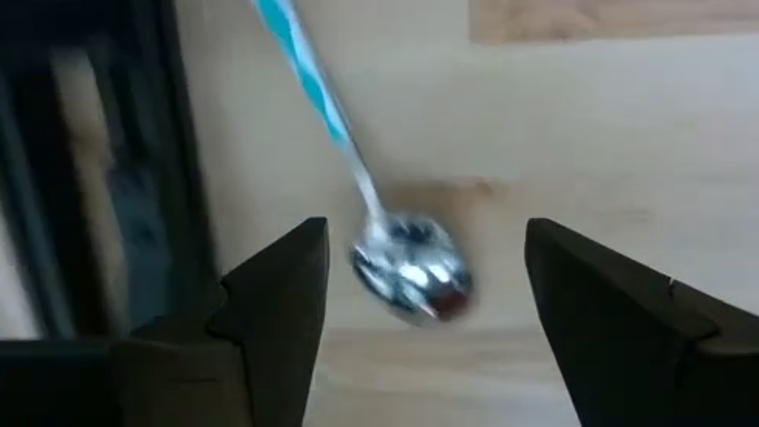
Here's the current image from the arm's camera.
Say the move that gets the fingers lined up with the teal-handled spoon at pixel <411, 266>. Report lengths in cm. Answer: left 0.0 cm; down 4.0 cm
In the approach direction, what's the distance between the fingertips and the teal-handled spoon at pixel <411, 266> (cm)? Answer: 5.2 cm
